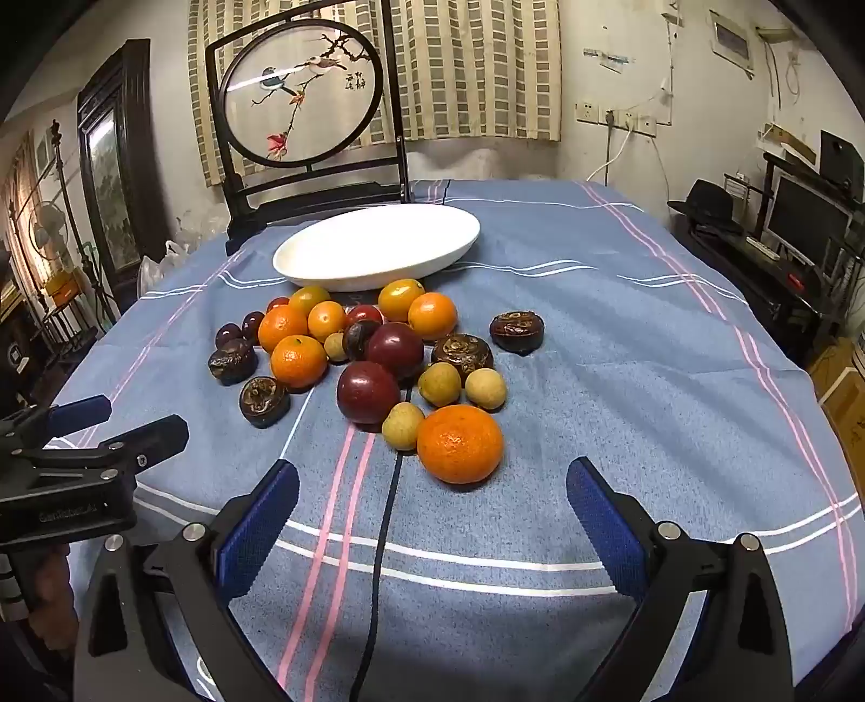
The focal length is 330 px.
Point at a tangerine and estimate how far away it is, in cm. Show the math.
Pixel: (460, 442)
Edge pixels: (417, 444), (503, 444)
Size in pixels = 503 - 417 = 86 px
Physical size ~ 4.3 cm
Distance = focal length * physical size / size in pixels = 330 * 4.3 / 86 = 16.5 cm
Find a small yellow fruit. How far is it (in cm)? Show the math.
Pixel: (485, 386)
Edge pixels: (468, 377), (505, 398)
Size in pixels = sqrt((505 - 468)**2 + (398 - 377)**2) = 43 px
Physical size ~ 2.7 cm
Distance = focal length * physical size / size in pixels = 330 * 2.7 / 43 = 20.7 cm
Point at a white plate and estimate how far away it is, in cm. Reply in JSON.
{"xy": [358, 249], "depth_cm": 41.0}
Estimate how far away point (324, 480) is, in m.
0.17
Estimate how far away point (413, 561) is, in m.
0.14
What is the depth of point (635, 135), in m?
0.85
